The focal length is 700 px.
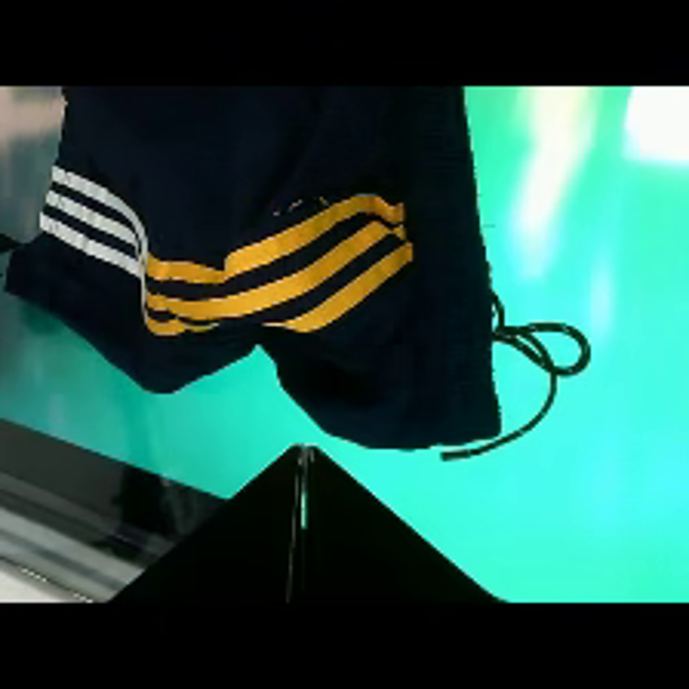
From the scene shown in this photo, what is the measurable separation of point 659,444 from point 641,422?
0.046 feet

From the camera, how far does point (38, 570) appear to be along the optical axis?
22.02 inches

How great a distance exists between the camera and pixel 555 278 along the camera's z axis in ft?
1.314

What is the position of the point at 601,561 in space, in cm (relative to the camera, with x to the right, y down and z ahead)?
(16.3, 9.6, 38.0)

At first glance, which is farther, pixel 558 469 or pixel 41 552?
pixel 41 552

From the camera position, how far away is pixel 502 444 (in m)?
0.407

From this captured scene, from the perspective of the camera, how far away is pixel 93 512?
538 millimetres

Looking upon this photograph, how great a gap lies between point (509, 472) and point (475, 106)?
22.1 cm

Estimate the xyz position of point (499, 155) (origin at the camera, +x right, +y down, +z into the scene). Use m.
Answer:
(0.119, -0.135, 0.420)

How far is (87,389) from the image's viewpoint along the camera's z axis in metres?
0.550

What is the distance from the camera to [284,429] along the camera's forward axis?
1.541ft

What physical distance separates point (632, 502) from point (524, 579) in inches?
2.83

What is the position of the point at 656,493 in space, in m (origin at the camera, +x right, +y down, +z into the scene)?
(0.188, 0.058, 0.372)

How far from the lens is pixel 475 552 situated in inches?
16.10

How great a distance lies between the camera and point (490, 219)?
1.377ft

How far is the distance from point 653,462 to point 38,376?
1.474ft

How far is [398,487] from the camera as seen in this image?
432 mm

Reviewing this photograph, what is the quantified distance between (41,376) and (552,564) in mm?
407

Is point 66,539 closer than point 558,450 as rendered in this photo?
No

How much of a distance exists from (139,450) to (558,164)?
0.340 metres

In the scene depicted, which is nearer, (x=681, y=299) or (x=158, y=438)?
(x=681, y=299)
